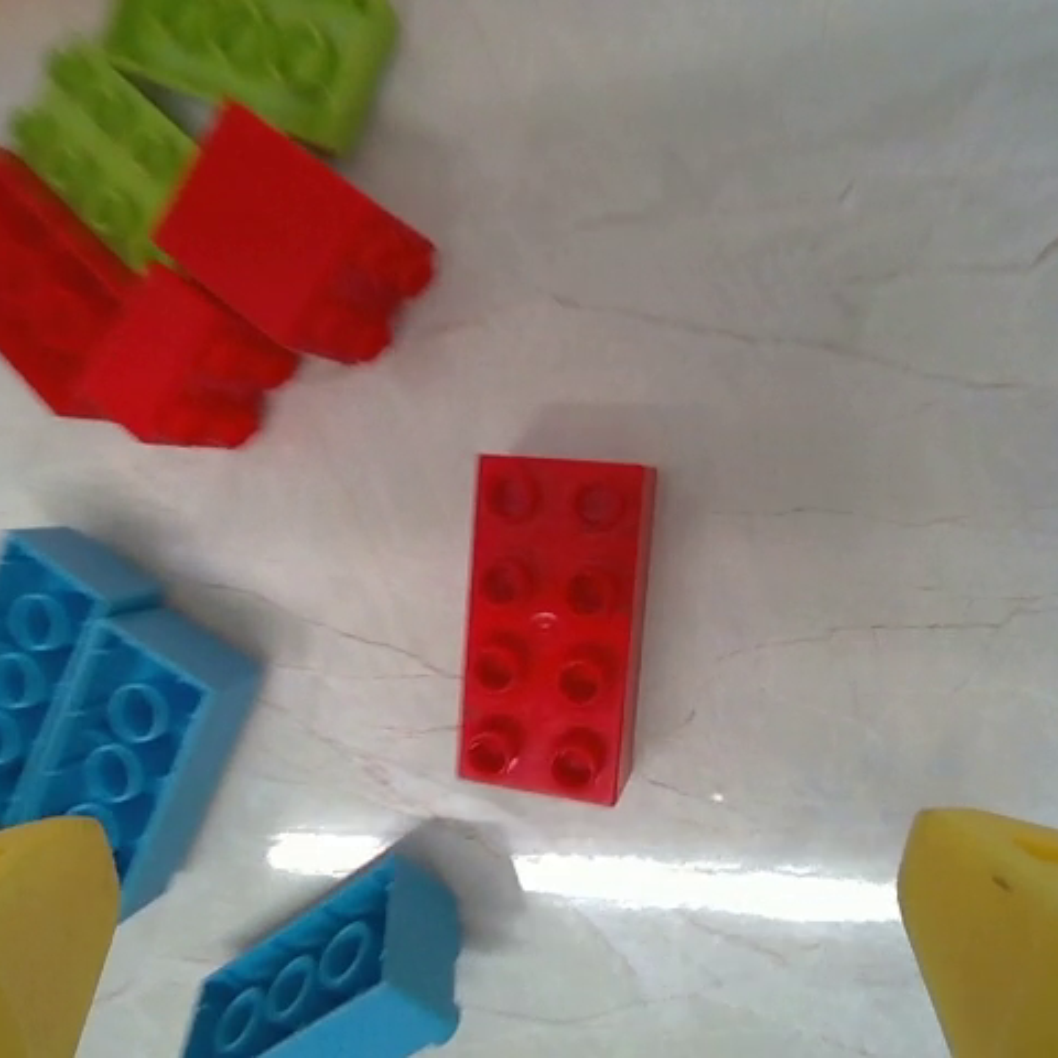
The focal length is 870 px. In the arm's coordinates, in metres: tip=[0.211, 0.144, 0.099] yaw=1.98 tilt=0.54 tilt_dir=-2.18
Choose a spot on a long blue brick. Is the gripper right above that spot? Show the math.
Long blue brick: pixel (159, 695)
Where the gripper would land: (613, 722)
Gap right in the picture ≈ -0.098 m
Gap up in the picture ≈ 0.000 m
Picture right, in the arm's axes = (cos(yaw), sin(yaw)) = (cos(1.98), sin(1.98)) = (-0.398, 0.917)
Picture up, in the arm's axes = (-sin(yaw), cos(yaw)) = (-0.917, -0.398)
Move = gap right × picture right + gap up × picture up = -0.098 × (-0.398, 0.917) + 0.000 × (-0.917, -0.398) = (0.039, -0.090) m
Target = tip + move = (0.211, 0.144) + (0.039, -0.090) = (0.250, 0.054) m
Distance to move = √(0.039² + (-0.090)²) = 0.098 m
Lined up (within 0.02 m)? 0.098 ≥ 0.02, so no
